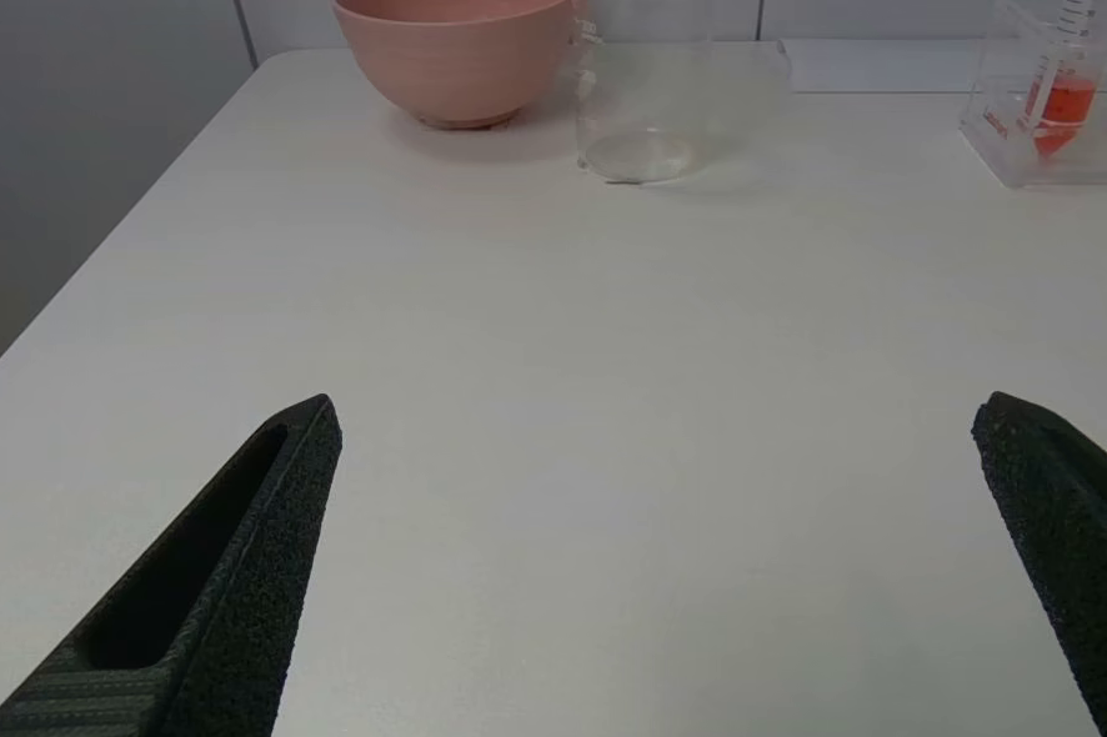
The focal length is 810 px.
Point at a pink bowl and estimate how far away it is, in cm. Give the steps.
Location: (460, 58)
Endpoints: (359, 64), (560, 64)
Size in the image = 560 − 359 = 201 px
Physical size ≈ 11.9 cm
Depth = focal length × physical size ÷ size in the image = 810 × 11.9 ÷ 201 = 48.0 cm
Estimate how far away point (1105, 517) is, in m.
0.092
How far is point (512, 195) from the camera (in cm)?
44.3
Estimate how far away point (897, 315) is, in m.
0.359
